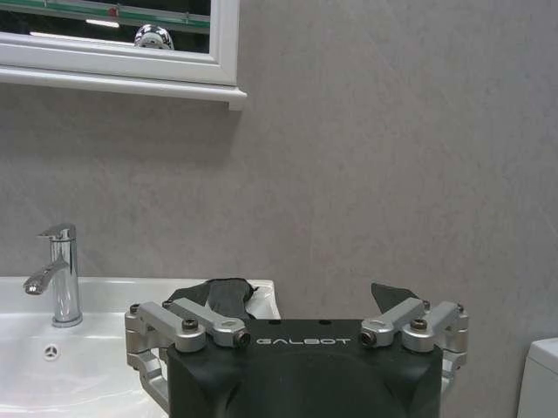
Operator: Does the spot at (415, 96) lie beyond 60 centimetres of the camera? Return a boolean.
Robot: true
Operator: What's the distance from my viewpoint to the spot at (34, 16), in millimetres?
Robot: ~609 millimetres
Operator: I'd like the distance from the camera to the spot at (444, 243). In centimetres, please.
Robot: ~81.9 centimetres
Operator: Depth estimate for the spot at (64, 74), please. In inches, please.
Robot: ~21.9 inches
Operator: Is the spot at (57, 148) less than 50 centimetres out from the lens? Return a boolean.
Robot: false
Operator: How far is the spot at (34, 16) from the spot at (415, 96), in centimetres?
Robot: ~77.2 centimetres
